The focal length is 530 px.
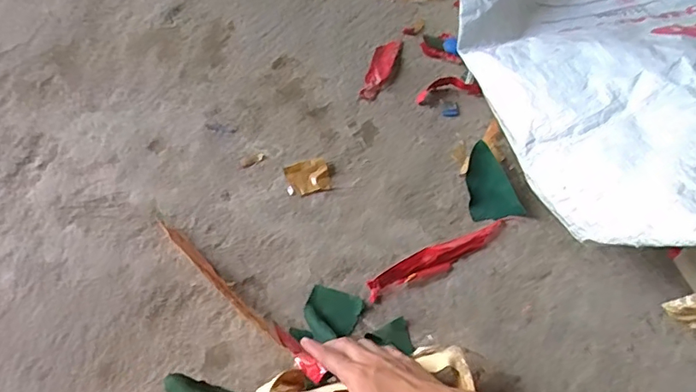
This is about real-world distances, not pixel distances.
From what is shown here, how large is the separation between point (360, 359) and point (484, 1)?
0.465m

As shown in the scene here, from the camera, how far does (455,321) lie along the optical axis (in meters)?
0.533

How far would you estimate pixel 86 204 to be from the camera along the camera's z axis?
58.5 centimetres

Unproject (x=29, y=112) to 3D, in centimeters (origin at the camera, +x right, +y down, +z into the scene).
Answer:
(-38.6, -10.1, 64.1)

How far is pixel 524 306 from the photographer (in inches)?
21.45

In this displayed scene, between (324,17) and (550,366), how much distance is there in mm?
513

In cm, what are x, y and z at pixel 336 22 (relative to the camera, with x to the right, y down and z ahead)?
(-1.6, -23.5, 71.6)

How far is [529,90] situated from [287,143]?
27.8cm

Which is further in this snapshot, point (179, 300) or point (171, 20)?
point (171, 20)

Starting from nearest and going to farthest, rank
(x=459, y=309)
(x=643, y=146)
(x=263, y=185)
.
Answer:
1. (x=643, y=146)
2. (x=459, y=309)
3. (x=263, y=185)

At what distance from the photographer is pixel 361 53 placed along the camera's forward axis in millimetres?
685

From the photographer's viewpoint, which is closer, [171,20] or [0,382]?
[0,382]

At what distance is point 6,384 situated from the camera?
1.657 feet

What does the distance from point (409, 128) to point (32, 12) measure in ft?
1.745

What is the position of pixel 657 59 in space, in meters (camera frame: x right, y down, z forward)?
(0.294, -0.130, 0.504)

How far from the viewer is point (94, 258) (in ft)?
1.836

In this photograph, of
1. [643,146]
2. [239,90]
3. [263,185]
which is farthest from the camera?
[239,90]

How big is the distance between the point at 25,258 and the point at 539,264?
1.791ft

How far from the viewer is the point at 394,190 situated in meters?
0.603

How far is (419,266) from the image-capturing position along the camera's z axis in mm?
554

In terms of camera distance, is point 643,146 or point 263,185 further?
point 263,185

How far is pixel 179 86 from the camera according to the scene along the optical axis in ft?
2.184

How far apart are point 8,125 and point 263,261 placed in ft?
1.185
